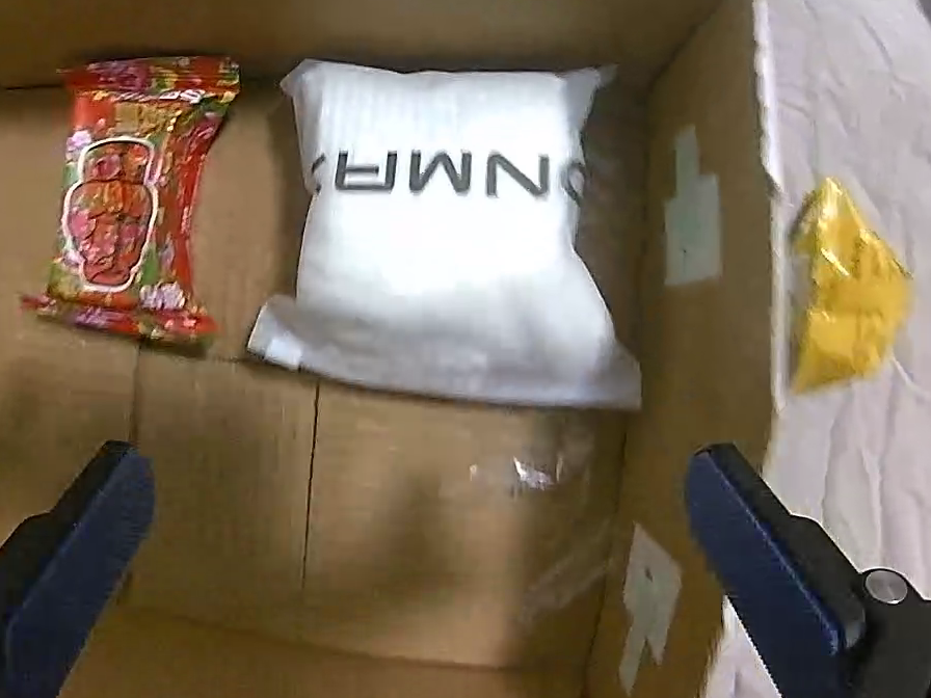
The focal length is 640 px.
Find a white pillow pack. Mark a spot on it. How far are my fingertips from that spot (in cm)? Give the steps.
Where the fingertips would meet: pixel (419, 440), depth: about 12.9 cm
White pillow pack: pixel (442, 277), depth: about 17.6 cm
Ahead = object depth - fingertip depth = 17.6 - 12.9 = 4.7 cm
Right of the fingertips: about 0.6 cm
Down from the fingertips: about -3.3 cm
Distance = sqrt(ahead^2 + right^2 + down^2) = sqrt(4.7^2 + 0.6^2 + (-3.3)^2) = 5.8 cm
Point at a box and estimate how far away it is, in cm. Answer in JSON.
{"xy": [390, 620], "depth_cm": 22.4}
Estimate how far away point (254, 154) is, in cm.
24.6
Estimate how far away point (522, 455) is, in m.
0.227
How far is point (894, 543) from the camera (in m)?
0.213
